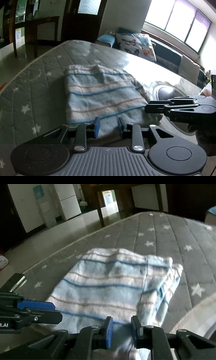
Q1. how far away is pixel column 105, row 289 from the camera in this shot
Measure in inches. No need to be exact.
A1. 9 inches

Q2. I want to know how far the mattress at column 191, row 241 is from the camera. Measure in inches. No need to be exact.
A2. 13 inches

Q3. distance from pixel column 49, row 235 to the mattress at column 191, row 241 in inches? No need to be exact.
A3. 137 inches

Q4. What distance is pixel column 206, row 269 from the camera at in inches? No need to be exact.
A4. 10 inches

